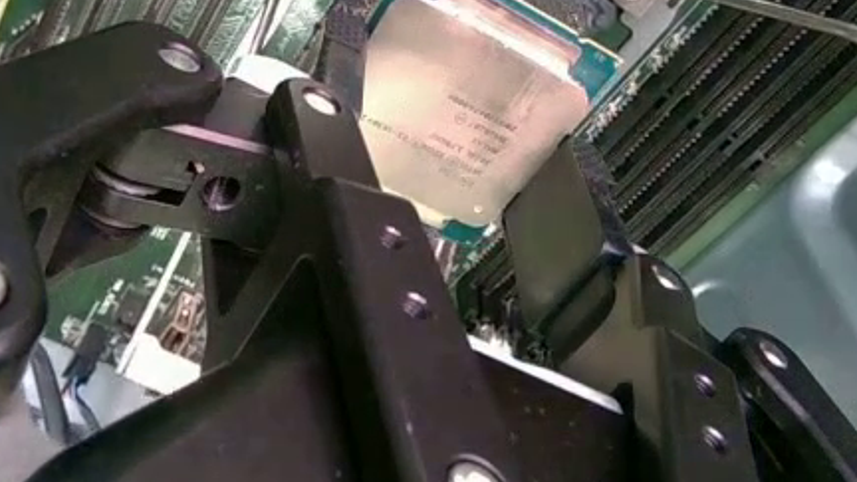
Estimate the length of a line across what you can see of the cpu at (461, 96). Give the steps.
Actual size ≈ 4.2 cm
Opposite edges: (367, 36), (551, 153)
Size in pixels = √((551 - 367)² + (153 - 36)²) = 218 px
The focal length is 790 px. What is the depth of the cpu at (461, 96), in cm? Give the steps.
Distance from the camera = focal length × actual size / size in pixels = 790 × 4.2 / 218 = 15.2 cm
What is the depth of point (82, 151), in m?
0.085
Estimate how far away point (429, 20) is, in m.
0.138
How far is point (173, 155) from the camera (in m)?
0.100
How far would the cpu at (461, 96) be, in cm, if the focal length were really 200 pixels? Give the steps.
Distance from the camera = focal length × actual size / size in pixels = 200 × 4.2 / 218 = 3.9 cm
